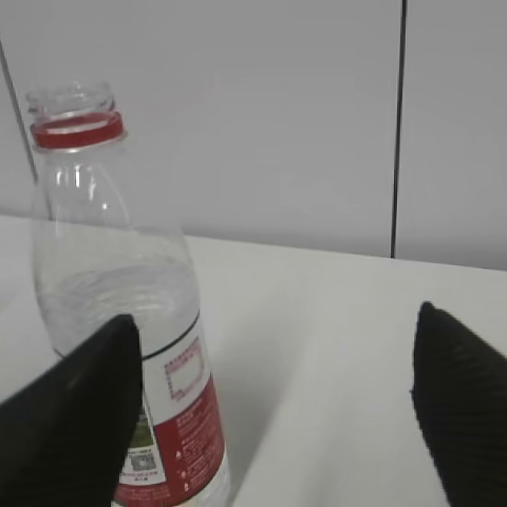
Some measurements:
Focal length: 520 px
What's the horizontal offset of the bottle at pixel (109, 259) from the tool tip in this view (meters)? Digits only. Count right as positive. -0.061
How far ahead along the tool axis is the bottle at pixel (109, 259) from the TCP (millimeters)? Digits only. 73
